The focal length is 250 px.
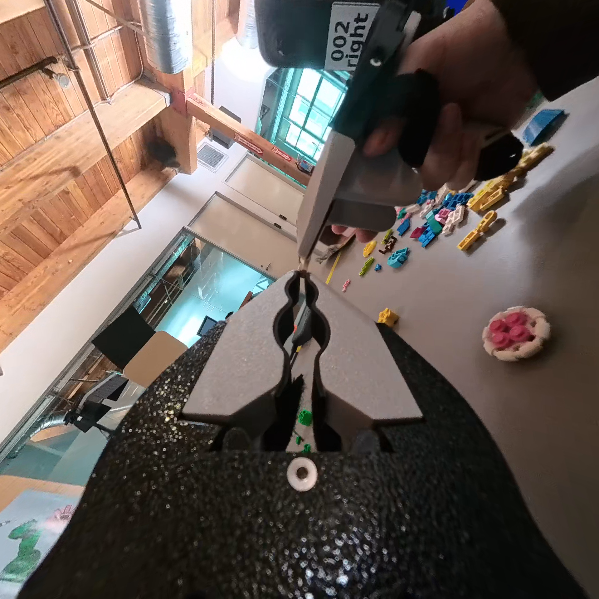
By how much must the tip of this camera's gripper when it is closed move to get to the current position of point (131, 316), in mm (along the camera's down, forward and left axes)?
(111, 1289, 965)

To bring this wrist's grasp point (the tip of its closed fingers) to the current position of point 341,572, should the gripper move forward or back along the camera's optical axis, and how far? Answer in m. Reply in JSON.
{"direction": "back", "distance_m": 0.114}

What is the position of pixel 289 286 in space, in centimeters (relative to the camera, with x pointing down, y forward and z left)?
(-0.6, 11.8, 0.5)

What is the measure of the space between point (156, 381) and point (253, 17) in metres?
5.552

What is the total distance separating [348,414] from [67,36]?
12.822 ft

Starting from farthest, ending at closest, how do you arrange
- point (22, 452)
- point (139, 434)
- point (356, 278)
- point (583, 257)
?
point (22, 452), point (356, 278), point (583, 257), point (139, 434)

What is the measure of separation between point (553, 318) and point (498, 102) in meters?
0.131

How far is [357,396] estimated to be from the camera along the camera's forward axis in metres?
0.069

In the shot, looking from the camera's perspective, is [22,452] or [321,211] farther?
[22,452]

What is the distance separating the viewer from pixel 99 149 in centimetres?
274.1

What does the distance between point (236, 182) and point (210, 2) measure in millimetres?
2384

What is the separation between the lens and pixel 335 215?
16.6 centimetres

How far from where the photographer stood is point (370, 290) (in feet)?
1.062

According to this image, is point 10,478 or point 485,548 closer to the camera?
point 485,548

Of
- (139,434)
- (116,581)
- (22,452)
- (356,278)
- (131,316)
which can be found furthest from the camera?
(22,452)

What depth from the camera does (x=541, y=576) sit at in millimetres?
41

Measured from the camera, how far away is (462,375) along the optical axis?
0.141m

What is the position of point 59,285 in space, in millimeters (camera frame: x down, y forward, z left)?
(-179, 3243, 3098)

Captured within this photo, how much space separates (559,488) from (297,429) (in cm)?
25.8

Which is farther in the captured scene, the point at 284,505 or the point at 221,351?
the point at 221,351

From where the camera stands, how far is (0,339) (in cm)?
289.4

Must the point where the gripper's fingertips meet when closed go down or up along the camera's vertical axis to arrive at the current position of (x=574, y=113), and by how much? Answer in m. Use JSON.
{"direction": "up", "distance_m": 0.106}

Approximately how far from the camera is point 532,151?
17.9 centimetres

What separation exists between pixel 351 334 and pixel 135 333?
5.523 ft

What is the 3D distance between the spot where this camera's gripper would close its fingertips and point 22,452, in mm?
4796

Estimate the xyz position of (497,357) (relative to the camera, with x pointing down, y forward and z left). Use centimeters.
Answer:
(2.8, 12.1, -9.5)

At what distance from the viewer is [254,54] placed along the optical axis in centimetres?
410.5
